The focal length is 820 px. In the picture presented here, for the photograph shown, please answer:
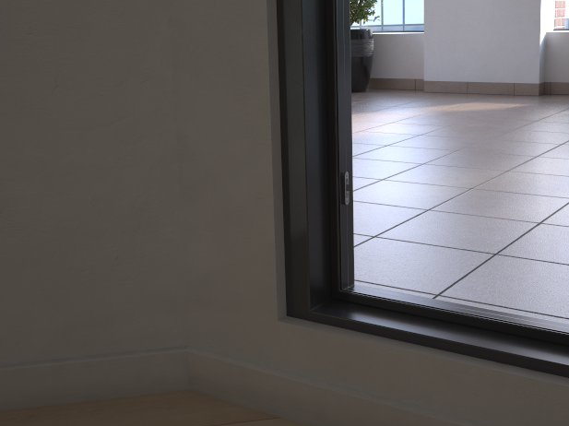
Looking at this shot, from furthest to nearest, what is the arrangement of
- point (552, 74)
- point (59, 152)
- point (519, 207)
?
1. point (552, 74)
2. point (519, 207)
3. point (59, 152)

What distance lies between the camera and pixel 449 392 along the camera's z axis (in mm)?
1450

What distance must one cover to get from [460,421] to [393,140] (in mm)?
3132

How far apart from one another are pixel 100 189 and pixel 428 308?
0.70m

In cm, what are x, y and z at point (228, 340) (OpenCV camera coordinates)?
(-12, 27, 173)

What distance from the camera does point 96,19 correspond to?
5.28 ft

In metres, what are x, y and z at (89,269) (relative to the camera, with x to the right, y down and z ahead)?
(-0.41, 0.12, 1.73)

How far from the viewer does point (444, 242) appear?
2.49 m

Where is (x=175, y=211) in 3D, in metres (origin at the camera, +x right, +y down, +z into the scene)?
(-0.23, 0.00, 1.73)

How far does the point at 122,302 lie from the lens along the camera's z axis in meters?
1.75

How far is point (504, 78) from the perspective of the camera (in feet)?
21.5

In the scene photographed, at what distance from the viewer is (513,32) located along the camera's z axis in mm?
6432

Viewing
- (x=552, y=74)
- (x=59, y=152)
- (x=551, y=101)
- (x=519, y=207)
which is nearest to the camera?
(x=59, y=152)

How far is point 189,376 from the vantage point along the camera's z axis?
5.91 ft

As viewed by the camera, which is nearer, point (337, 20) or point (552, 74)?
point (337, 20)

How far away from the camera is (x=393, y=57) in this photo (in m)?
7.25

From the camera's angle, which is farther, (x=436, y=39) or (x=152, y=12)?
(x=436, y=39)

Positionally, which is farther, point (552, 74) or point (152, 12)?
point (552, 74)

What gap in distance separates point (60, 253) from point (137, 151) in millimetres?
264

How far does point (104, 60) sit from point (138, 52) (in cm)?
7

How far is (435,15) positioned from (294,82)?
18.3 feet

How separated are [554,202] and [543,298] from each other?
3.43 ft

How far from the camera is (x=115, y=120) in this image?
1.66m
